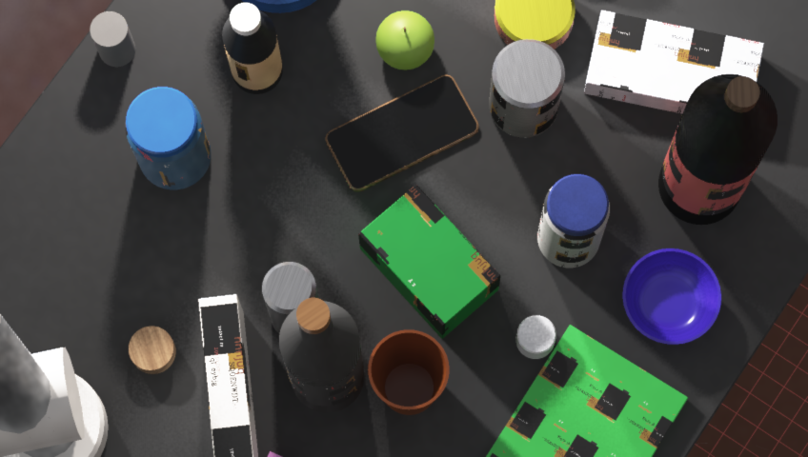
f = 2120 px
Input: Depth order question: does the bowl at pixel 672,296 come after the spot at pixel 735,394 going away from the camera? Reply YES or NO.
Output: NO.
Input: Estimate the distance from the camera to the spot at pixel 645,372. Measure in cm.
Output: About 217 cm.
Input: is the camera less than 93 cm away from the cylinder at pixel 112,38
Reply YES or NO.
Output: NO.
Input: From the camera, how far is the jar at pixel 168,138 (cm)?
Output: About 212 cm.
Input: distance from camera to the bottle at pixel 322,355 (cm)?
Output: About 197 cm.
